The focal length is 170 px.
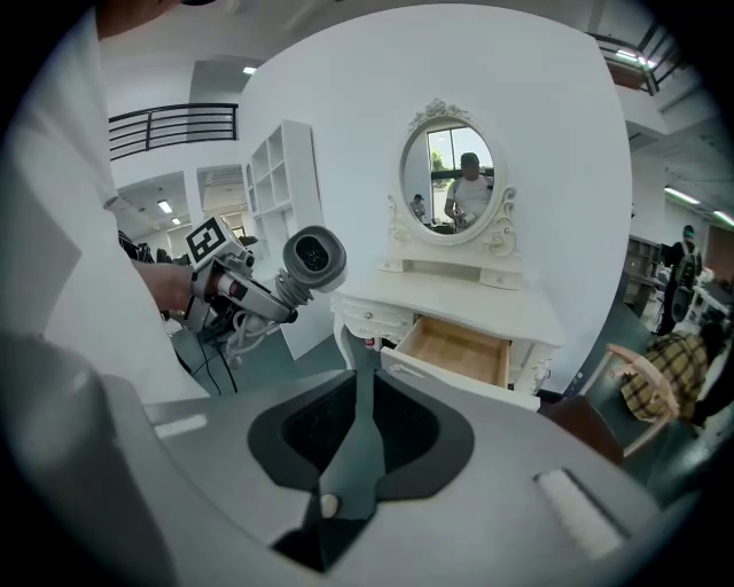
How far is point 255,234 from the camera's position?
192.3 cm

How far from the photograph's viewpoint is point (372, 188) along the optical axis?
1026 mm

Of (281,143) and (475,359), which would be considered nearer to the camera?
(475,359)

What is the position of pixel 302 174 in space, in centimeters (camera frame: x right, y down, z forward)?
(-51.3, -91.3, 119.9)

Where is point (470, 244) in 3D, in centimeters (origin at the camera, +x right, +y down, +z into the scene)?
(50.5, -21.3, 75.3)

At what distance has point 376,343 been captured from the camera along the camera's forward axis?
4.642 feet

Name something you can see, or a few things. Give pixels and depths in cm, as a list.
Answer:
- hair dryer (312, 258): 18.1 cm
- drawer (459, 351): 54.3 cm

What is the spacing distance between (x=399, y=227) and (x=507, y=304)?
0.676 metres

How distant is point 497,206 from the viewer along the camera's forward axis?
2.009 ft

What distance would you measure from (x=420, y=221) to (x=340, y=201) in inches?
26.60

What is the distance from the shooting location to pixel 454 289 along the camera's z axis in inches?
26.81

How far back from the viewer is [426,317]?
0.644 m

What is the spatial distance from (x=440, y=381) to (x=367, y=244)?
3.372 ft

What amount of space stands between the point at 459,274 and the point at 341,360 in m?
1.133

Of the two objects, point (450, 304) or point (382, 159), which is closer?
point (450, 304)

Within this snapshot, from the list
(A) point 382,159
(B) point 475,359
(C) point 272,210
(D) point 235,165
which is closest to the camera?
(B) point 475,359

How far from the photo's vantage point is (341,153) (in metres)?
1.064

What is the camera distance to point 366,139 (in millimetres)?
902
